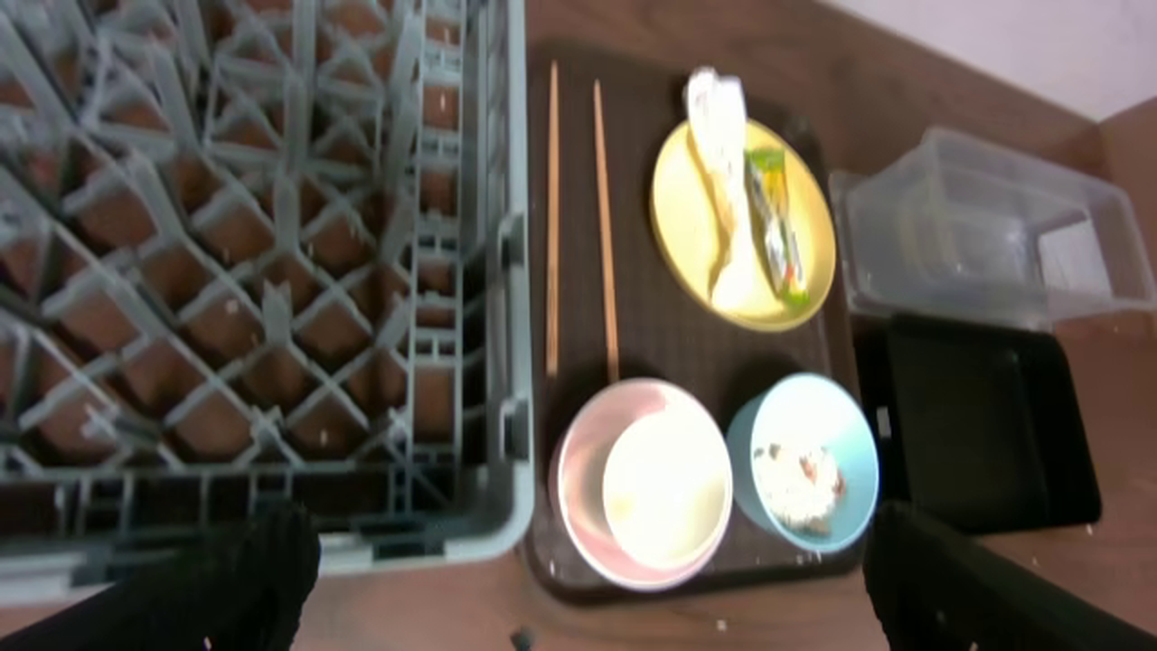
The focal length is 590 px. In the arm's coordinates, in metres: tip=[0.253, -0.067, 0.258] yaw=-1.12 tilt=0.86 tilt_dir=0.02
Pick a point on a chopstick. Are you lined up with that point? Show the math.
Chopstick: at (601, 147)
Going straight down, the gripper lands at: (371, 514)
Error right in the image: about 0.137 m
Error up in the image: about 0.268 m
Image right, in the arm's axes = (cos(yaw), sin(yaw)) = (cos(-1.12), sin(-1.12)) = (0.436, -0.900)
Image up, in the arm's axes = (-sin(yaw), cos(yaw)) = (0.900, 0.436)
Move = error right * image right + error up * image up = 0.137 * (0.436, -0.900) + 0.268 * (0.900, 0.436) = (0.301, -0.006) m
New position = tip + move = (0.253, -0.067) + (0.301, -0.006) = (0.554, -0.073) m
Length of the move = sqrt(0.301^2 + (-0.006)^2) = 0.301 m
Lined up (within 0.02 m)? 0.301 >= 0.02, so no
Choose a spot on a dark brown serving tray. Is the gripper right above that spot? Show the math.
Dark brown serving tray: at (725, 360)
Going straight down, the gripper lands at: (371, 514)
Error right in the image: about 0.249 m
Error up in the image: about 0.116 m
Image right, in the arm's axes = (cos(yaw), sin(yaw)) = (cos(-1.12), sin(-1.12)) = (0.436, -0.900)
Image up, in the arm's axes = (-sin(yaw), cos(yaw)) = (0.900, 0.436)
Move = error right * image right + error up * image up = 0.249 * (0.436, -0.900) + 0.116 * (0.900, 0.436) = (0.213, -0.174) m
New position = tip + move = (0.253, -0.067) + (0.213, -0.174) = (0.466, -0.241) m
Length of the move = sqrt(0.213^2 + (-0.174)^2) = 0.275 m
Lined up (within 0.02 m)? 0.275 >= 0.02, so no
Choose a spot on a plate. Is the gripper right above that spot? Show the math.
Plate: at (689, 232)
Going straight down, the gripper lands at: (371, 514)
Error right in the image: about 0.218 m
Error up in the image: about 0.216 m
Image right, in the arm's axes = (cos(yaw), sin(yaw)) = (cos(-1.12), sin(-1.12)) = (0.436, -0.900)
Image up, in the arm's axes = (-sin(yaw), cos(yaw)) = (0.900, 0.436)
Move = error right * image right + error up * image up = 0.218 * (0.436, -0.900) + 0.216 * (0.900, 0.436) = (0.289, -0.102) m
New position = tip + move = (0.253, -0.067) + (0.289, -0.102) = (0.542, -0.169) m
Length of the move = sqrt(0.289^2 + (-0.102)^2) = 0.306 m
Lined up (within 0.02 m)? 0.306 >= 0.02, so no
